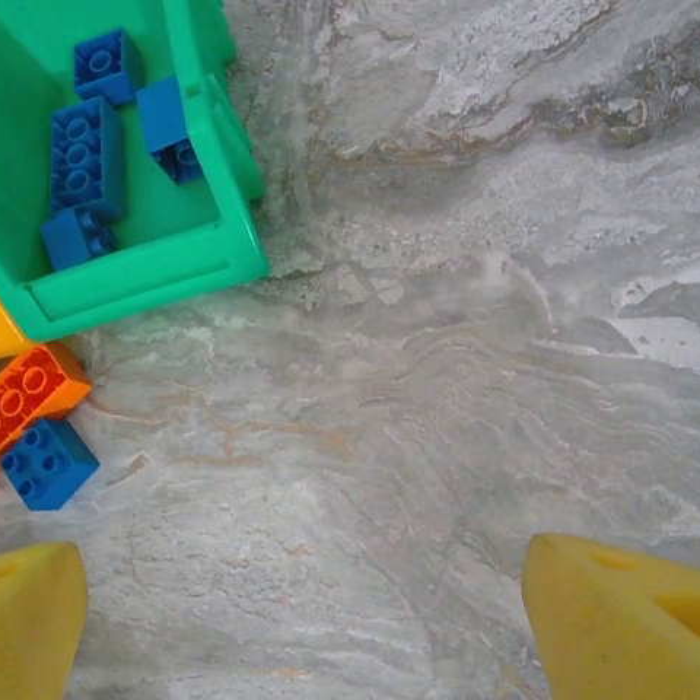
### In the camera's view, would moving the gripper a little to the left bring it sideways nearer to the blue brick at pixel <48, 465>?
Options: no | yes
yes

### If this photo were cropped to just its left half, would most of the blue brick at pixel <48, 465> survive the crop?
Options: no | yes
yes

